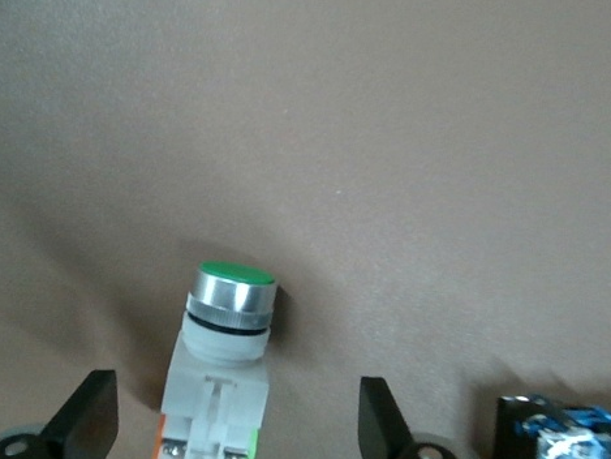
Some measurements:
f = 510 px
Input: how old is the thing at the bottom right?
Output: Can't tell its age from a photo.
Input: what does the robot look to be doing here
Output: Probably reaching to pick something up
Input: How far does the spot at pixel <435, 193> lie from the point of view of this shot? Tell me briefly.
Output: About 184 mm.
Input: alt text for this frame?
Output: A green-topped push button with a white body lies on a plain beige-grey surface, with black gripper fingers at the bottom edge.
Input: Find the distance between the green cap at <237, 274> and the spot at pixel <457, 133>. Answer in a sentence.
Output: The distance is about 93 mm.
